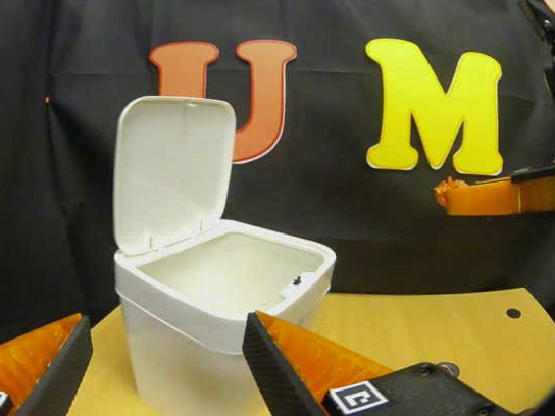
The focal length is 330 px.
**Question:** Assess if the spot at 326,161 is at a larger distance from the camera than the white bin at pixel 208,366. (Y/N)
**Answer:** Y

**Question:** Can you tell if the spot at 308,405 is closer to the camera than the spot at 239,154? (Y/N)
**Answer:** Y

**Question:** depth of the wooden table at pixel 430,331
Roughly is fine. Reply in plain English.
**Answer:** The camera is separated from the wooden table at pixel 430,331 by 59 centimetres.

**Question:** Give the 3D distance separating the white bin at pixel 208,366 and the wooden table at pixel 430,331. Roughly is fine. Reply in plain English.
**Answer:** The real-world distance between the white bin at pixel 208,366 and the wooden table at pixel 430,331 is approximately 53 centimetres.

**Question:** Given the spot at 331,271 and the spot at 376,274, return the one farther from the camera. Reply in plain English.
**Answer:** Given the spot at 331,271 and the spot at 376,274, the farther one from the lens is the spot at 376,274.

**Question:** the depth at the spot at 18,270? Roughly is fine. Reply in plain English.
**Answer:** The estimated depth of the spot at 18,270 from the camera is 59 centimetres.

